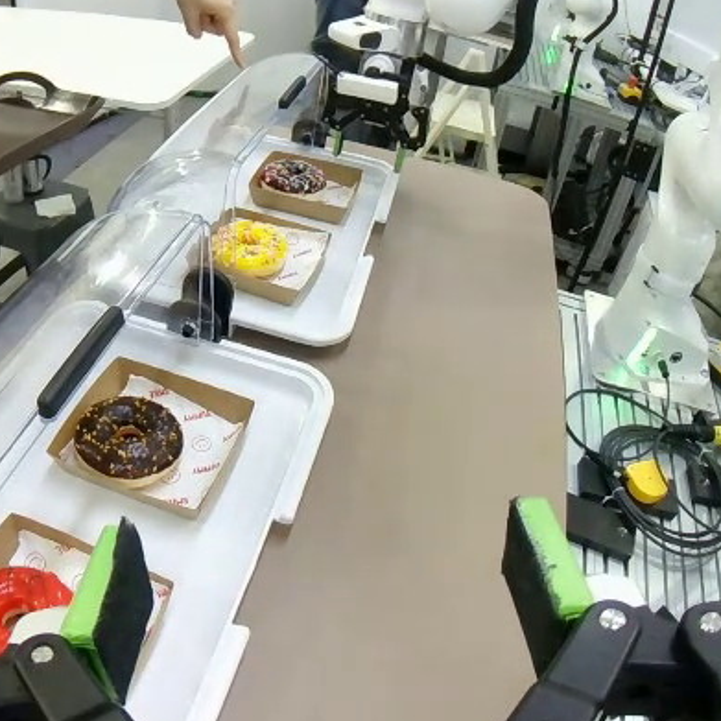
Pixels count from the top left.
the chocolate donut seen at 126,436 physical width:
0.091 meters
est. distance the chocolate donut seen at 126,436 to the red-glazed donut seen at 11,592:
0.171 meters
